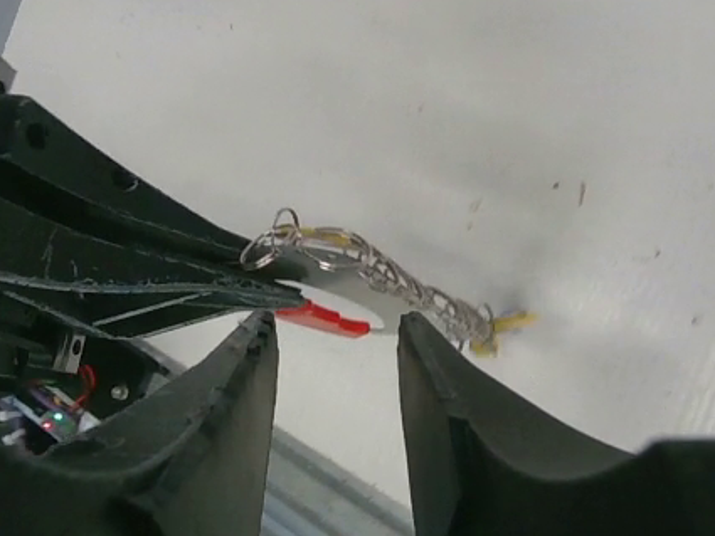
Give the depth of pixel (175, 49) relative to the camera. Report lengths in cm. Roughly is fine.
57

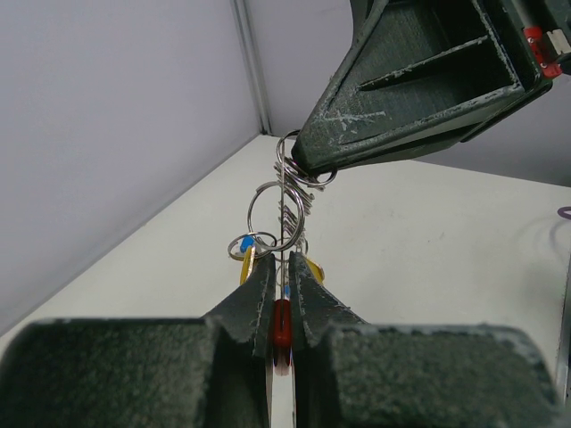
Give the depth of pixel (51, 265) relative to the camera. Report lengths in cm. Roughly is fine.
62

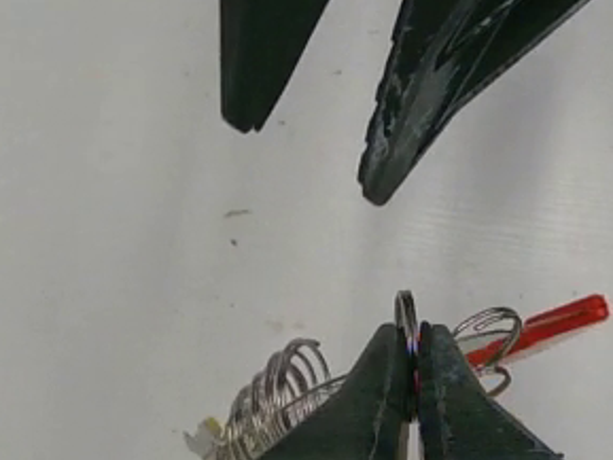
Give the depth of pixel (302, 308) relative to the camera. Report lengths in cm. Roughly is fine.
47

